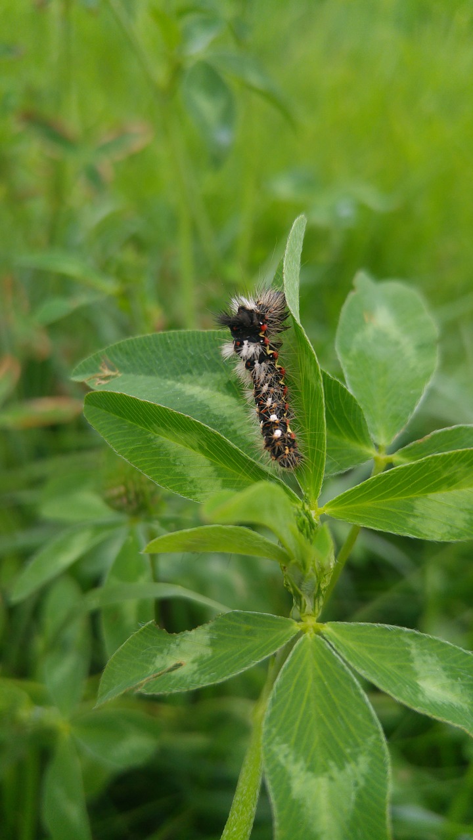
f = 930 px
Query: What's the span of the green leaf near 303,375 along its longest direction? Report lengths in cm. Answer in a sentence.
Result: I'd guess 4.1 cm.
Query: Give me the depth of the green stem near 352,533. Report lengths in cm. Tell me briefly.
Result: Maybe 14.3 cm.
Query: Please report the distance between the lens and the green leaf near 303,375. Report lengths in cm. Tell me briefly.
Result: Close to 13.9 cm.
